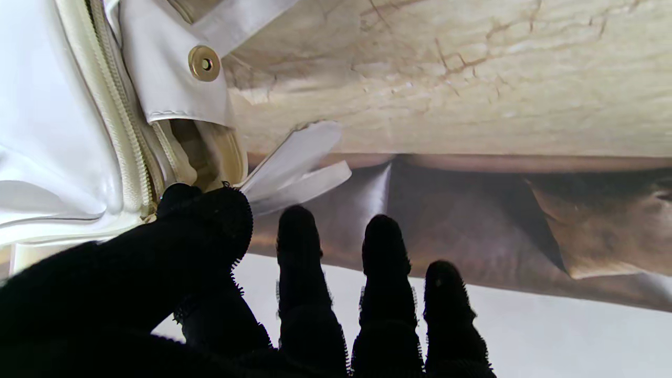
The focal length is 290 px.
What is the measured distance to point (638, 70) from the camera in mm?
197

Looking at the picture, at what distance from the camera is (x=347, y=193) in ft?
1.791

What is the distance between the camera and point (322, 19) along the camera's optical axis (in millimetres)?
175

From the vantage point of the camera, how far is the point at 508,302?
431mm

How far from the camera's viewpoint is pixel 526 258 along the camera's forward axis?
1.422ft

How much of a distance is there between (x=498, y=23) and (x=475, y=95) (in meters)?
0.104

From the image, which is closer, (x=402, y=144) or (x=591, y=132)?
(x=591, y=132)

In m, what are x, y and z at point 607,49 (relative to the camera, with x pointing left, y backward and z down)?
(-0.176, -0.177, -0.095)

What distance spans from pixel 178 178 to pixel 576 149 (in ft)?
1.617

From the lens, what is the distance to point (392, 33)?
7.24 inches

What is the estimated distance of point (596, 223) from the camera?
413 mm

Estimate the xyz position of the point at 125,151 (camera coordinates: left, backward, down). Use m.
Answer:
(0.088, -0.124, -0.020)

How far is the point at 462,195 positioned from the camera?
1.575 feet

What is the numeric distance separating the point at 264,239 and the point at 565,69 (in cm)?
51.6

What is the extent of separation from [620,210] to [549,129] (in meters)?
0.201

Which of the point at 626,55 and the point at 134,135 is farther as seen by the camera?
the point at 626,55

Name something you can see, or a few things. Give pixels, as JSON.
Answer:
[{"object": "brass snap", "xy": [204, 64]}]

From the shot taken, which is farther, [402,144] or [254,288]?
[254,288]
